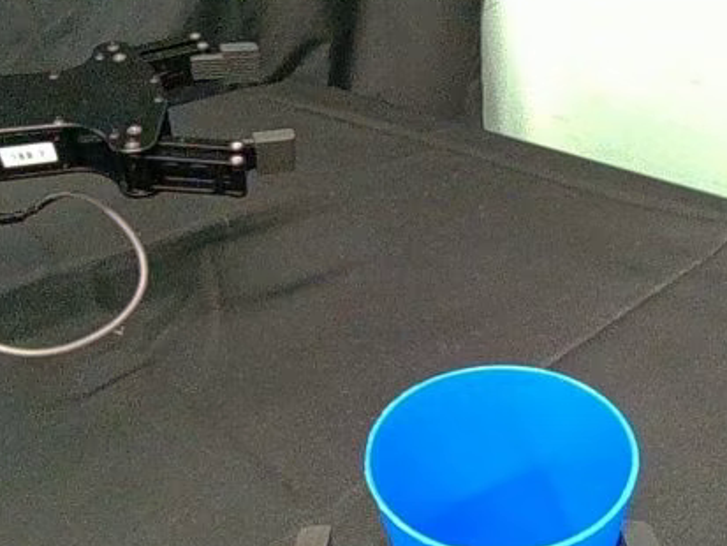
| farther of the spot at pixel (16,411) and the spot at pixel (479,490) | spot at pixel (16,411) |
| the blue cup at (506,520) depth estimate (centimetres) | 20.2 |
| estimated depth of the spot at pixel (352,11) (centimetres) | 82.4 |
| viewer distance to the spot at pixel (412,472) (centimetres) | 18.5 |
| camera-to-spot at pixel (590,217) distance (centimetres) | 44.2 |
